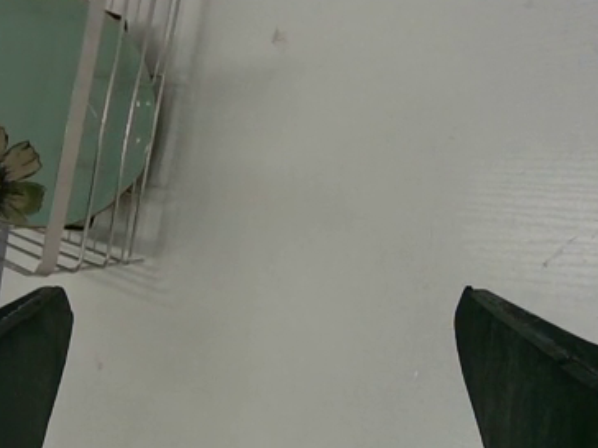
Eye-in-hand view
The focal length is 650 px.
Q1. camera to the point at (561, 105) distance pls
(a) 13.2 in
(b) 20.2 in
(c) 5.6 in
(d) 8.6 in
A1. a

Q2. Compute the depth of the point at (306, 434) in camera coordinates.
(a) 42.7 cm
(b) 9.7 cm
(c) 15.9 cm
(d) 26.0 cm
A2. a

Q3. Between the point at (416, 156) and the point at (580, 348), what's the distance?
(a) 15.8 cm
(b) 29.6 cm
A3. b

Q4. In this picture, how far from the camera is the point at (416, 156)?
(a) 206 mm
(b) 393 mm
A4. b

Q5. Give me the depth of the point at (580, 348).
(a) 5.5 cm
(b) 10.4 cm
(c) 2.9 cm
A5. b

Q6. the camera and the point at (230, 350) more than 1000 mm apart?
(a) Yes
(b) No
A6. b

